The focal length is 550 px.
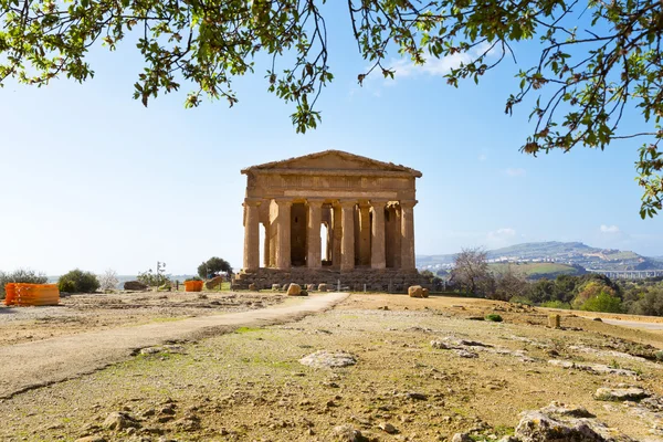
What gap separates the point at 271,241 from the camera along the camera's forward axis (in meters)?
51.6

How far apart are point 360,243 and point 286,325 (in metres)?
36.5

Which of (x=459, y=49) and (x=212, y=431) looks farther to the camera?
(x=459, y=49)

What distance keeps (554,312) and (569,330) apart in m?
13.4

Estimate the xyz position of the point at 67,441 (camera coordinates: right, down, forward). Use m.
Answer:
(-2.08, 1.74, 4.31)

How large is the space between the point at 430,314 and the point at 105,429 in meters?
16.0

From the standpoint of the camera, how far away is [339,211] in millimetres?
48844

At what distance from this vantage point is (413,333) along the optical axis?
12.3 m

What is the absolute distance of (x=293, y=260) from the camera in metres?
51.9

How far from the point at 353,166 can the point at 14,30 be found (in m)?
37.1

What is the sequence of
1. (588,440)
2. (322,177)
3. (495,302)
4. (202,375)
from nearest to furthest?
1. (588,440)
2. (202,375)
3. (495,302)
4. (322,177)

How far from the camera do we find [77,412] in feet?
16.5

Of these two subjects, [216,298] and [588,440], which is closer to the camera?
[588,440]

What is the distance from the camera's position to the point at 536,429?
4621mm

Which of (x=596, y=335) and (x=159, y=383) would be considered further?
(x=596, y=335)

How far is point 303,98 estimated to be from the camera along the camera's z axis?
7078mm

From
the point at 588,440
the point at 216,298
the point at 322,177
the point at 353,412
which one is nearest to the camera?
the point at 588,440

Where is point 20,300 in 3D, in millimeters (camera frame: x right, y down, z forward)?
(-12750, 3238, 22391)

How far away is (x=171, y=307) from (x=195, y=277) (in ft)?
147

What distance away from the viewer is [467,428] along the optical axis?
5.19 meters

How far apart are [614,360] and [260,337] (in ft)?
22.0

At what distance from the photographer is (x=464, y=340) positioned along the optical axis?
35.3ft

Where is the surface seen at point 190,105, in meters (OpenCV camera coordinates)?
(-2.09, -1.72, 8.12)
